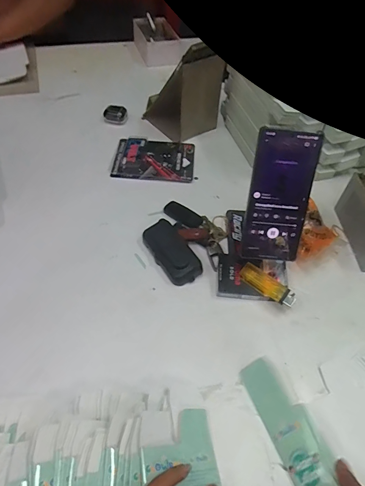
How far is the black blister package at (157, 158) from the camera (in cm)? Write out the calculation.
Opposite edges: (114, 158), (194, 164)
True size across the line of sight ≈ 15.2 cm
Size in pixels = sqrt((194 - 114)^2 + (164 - 158)^2) = 80 px
Focal length ≈ 340 px
Distance from the camera = focal length * true size / size in pixels = 340 * 15.2 / 80 = 64.6 cm
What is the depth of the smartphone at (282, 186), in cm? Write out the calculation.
Opposite edges: (292, 130), (270, 259)
True size across the line of sight ≈ 16.2 cm
Size in pixels = sqrt((292 - 270)^2 + (259 - 130)^2) = 131 px
Distance from the camera = focal length * true size / size in pixels = 340 * 16.2 / 131 = 42.0 cm
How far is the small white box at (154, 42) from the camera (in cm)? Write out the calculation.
Opposite edges: (157, 17), (157, 66)
True size across the line of sight ≈ 13.1 cm
Size in pixels = 66 - 17 = 49 px
Distance from the camera = focal length * true size / size in pixels = 340 * 13.1 / 49 = 90.9 cm
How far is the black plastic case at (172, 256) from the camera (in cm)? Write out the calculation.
Opposite edges: (151, 225), (193, 281)
True size across the line of sight ≈ 10.3 cm
Size in pixels = sqrt((193 - 151)^2 + (281 - 225)^2) = 70 px
Distance from the camera = focal length * true size / size in pixels = 340 * 10.3 / 70 = 50.0 cm
